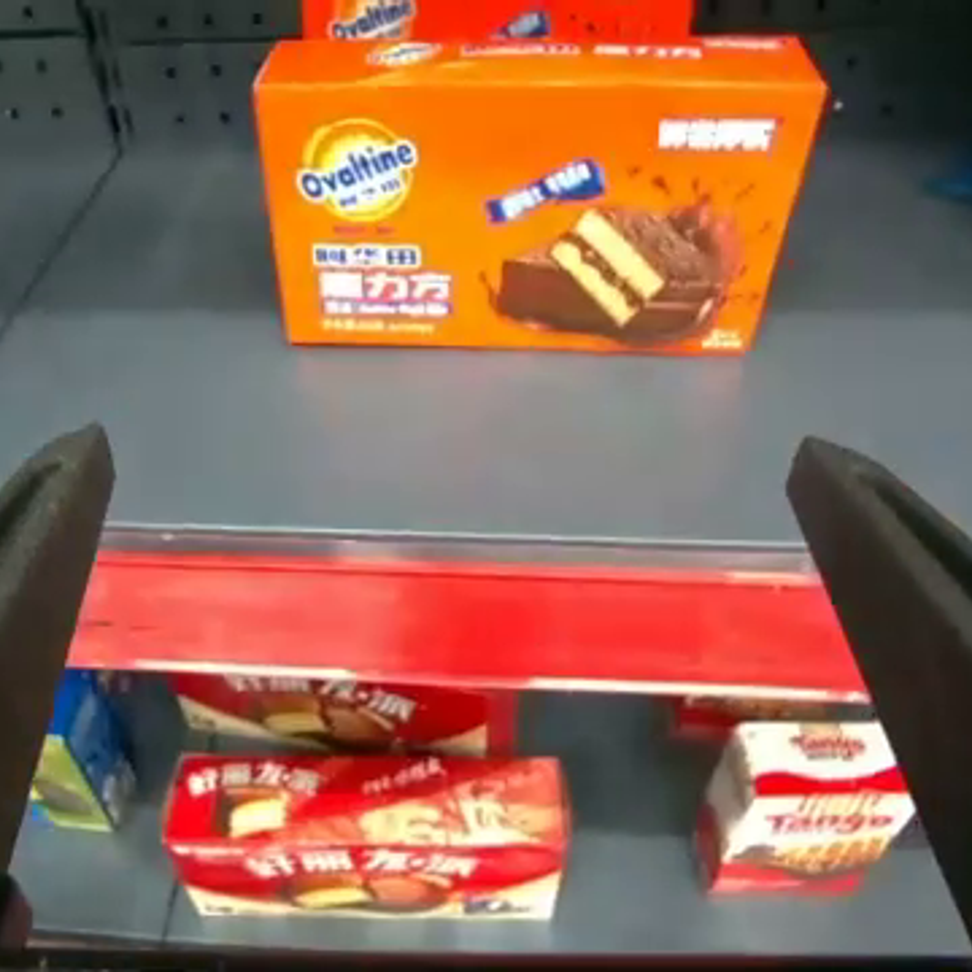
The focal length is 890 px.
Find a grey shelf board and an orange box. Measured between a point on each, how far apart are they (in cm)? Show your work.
Grey shelf board: at (444, 446), depth ≈ 32.3 cm
Orange box: at (535, 190), depth ≈ 32.1 cm
Offset in the image plane ≈ 9.9 cm
Depth offset = 32.3 - 32.1 = 0.2 cm
Distance = √(offset in the image plane² + depth offset²) = √(9.9² + 0.2²) = 9.9 cm
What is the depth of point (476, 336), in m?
0.362
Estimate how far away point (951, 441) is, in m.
0.312
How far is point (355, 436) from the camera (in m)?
0.328
